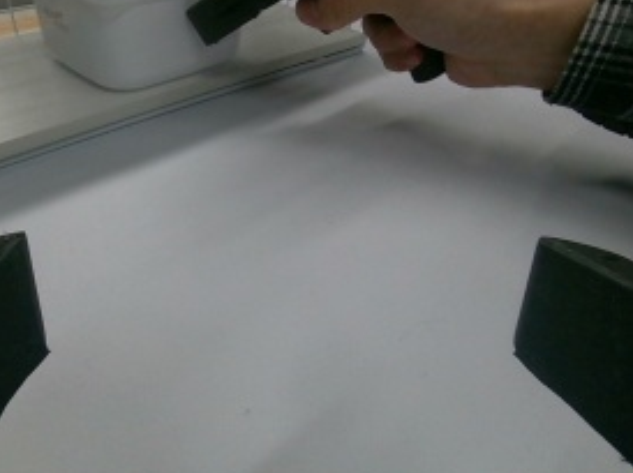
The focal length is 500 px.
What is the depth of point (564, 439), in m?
0.174
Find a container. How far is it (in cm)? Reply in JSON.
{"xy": [121, 35], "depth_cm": 29.6}
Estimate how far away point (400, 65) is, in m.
0.303
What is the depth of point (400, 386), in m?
0.187
